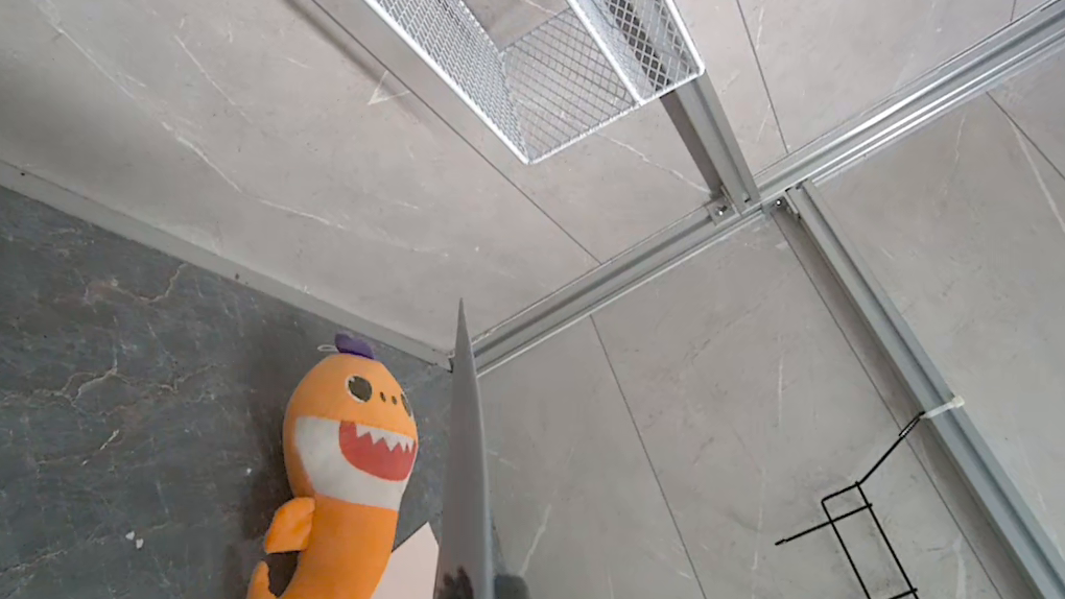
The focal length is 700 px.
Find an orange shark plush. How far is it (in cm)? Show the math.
Location: (349, 424)
Edges: (280, 507), (395, 532)
Size in the image = √((395 − 280)² + (532 − 507)²) = 118 px
Real size ≈ 8.5 cm
Distance from the camera = focal length × real size ÷ size in the image = 700 × 8.5 ÷ 118 = 50.4 cm
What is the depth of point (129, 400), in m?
0.47
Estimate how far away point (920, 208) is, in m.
0.77
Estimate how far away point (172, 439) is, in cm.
48.2
